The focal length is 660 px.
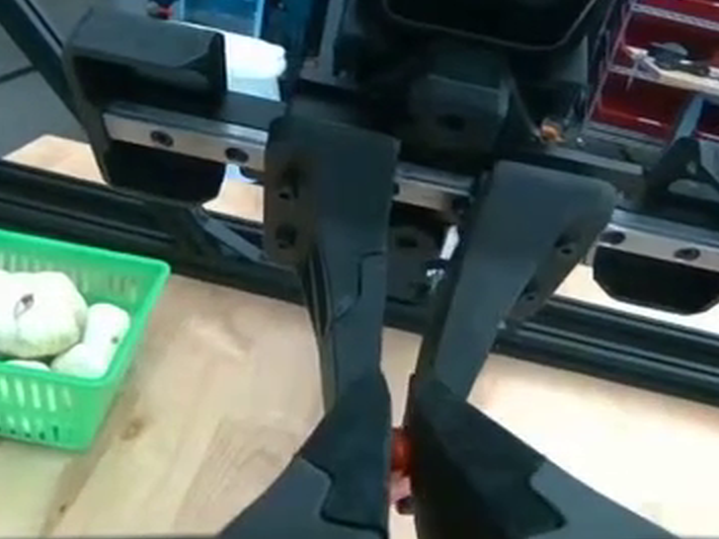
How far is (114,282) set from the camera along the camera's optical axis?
371 mm

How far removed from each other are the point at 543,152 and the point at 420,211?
0.122 ft

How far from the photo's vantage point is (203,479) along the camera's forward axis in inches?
12.42

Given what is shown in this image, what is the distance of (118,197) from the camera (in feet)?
1.607

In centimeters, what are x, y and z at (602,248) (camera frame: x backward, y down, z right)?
(-19.1, -0.6, 7.0)

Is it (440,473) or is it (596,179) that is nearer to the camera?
(440,473)

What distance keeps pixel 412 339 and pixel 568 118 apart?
30.8 centimetres

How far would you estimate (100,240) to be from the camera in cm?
46.9

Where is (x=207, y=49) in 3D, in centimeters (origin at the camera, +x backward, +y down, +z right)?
(-15.6, -5.2, -3.6)

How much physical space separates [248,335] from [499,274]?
0.300 m

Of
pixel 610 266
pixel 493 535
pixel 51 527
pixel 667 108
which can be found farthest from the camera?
pixel 667 108

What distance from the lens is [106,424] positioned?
333 mm

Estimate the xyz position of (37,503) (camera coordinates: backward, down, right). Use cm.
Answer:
(-28.4, 10.4, -14.4)

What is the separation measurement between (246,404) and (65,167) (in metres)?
0.326

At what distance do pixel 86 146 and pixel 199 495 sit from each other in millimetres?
430

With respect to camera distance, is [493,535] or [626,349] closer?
[493,535]

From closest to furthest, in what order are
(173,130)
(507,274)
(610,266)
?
(507,274)
(173,130)
(610,266)

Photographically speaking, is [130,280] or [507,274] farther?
[130,280]

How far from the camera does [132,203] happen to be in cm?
48.5

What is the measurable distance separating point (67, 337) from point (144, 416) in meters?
0.059

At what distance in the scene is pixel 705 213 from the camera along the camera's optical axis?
17.2cm

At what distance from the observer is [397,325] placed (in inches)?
18.48

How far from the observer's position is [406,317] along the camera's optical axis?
471 millimetres
